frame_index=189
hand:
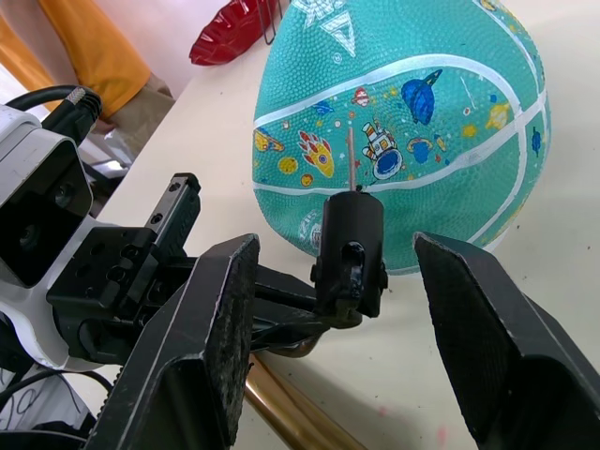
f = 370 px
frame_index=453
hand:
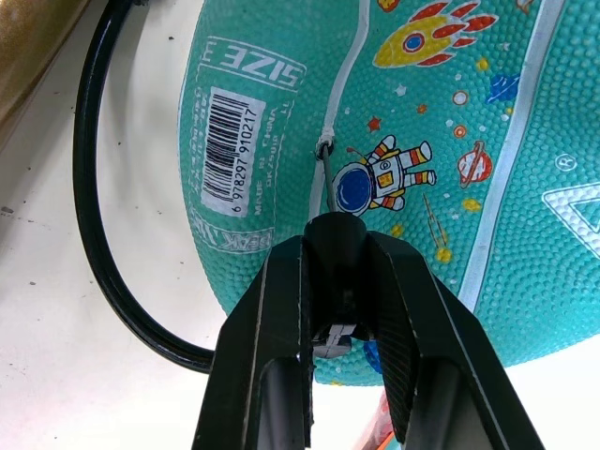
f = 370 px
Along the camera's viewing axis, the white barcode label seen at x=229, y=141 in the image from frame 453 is 10.1 centimeters out.
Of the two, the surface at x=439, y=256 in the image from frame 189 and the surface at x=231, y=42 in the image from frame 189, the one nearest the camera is the surface at x=439, y=256 in the image from frame 189.
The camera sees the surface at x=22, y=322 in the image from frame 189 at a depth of 13.8 centimeters.
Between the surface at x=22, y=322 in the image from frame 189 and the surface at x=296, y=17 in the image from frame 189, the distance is 20.4 centimeters.
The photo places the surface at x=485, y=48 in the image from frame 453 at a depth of 11.1 centimeters.
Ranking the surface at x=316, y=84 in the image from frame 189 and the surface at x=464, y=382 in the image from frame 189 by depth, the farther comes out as the surface at x=316, y=84 in the image from frame 189.
